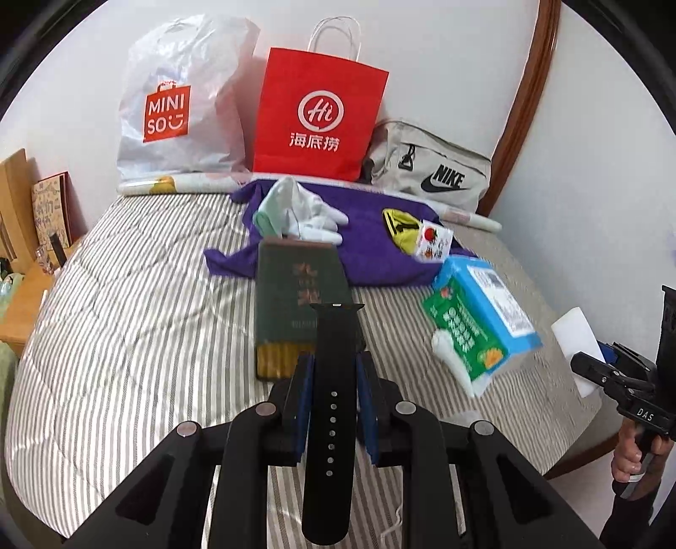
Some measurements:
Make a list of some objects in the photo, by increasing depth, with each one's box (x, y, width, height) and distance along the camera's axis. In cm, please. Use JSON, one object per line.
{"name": "dark green book", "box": [255, 239, 98, 141], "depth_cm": 20.9}
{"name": "green snack packet", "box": [422, 278, 85, 103], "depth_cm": 24.4}
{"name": "blue box", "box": [433, 255, 109, 118], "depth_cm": 26.9}
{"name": "white glove", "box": [253, 176, 96, 69], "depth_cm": 31.8}
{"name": "purple cloth", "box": [204, 179, 237, 107], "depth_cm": 35.3}
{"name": "white tube", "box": [117, 172, 385, 61], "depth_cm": 38.2}
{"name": "red paper bag", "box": [254, 48, 135, 133], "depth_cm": 39.7}
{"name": "beige Nike bag", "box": [367, 120, 123, 92], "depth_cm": 49.0}

